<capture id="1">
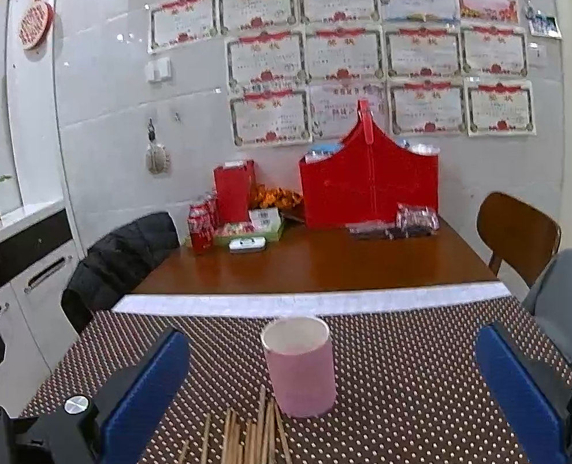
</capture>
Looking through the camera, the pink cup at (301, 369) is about 376 mm away.
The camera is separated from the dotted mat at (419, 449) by 321 mm.
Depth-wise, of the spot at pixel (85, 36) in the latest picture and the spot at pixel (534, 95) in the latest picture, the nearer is the spot at pixel (534, 95) in the latest picture.
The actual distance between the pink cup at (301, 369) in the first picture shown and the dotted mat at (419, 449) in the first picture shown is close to 165 mm.
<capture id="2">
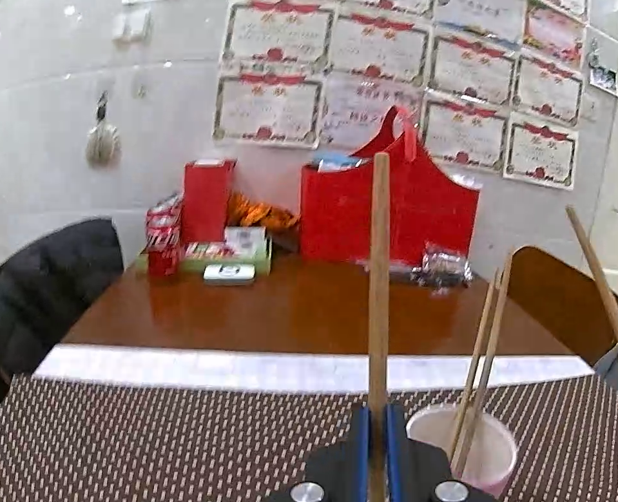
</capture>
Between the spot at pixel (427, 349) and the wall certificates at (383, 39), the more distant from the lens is the wall certificates at (383, 39).
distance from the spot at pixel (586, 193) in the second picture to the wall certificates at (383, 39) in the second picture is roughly 838 mm
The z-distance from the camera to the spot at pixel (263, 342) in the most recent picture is 541 mm.
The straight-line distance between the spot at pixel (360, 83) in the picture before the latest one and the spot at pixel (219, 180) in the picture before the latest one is 563 mm.
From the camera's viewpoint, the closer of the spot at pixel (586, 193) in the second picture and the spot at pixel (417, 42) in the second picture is the spot at pixel (417, 42) in the second picture.
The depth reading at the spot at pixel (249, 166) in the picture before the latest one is 1182 mm.
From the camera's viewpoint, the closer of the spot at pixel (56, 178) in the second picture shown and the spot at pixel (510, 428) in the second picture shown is the spot at pixel (510, 428) in the second picture shown.
